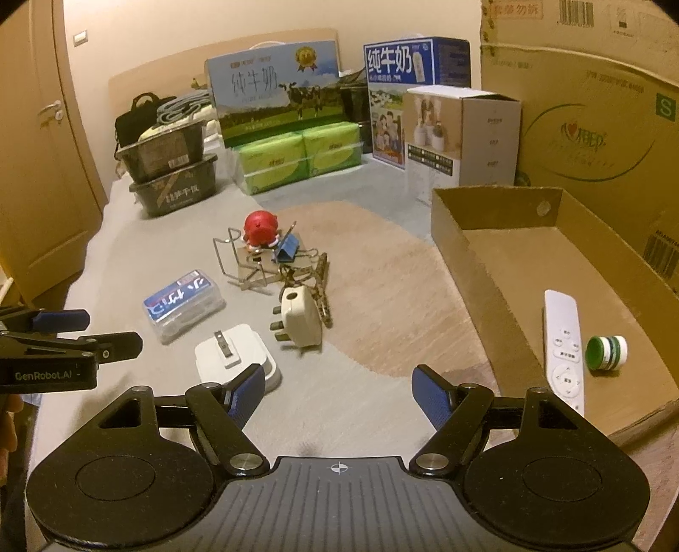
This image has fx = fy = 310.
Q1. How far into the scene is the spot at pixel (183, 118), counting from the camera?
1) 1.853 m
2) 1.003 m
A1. 2) 1.003 m

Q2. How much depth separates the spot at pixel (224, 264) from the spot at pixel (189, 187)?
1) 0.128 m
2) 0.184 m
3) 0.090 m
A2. 2) 0.184 m

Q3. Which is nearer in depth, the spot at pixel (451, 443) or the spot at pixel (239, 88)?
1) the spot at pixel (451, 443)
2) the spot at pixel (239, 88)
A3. 1) the spot at pixel (451, 443)

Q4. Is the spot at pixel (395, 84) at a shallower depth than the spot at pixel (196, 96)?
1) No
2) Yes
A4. 2) Yes

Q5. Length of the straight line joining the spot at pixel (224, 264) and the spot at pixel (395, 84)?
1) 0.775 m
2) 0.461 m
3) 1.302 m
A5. 2) 0.461 m

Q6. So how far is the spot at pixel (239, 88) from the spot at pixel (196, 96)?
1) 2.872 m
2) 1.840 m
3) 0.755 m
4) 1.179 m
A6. 3) 0.755 m

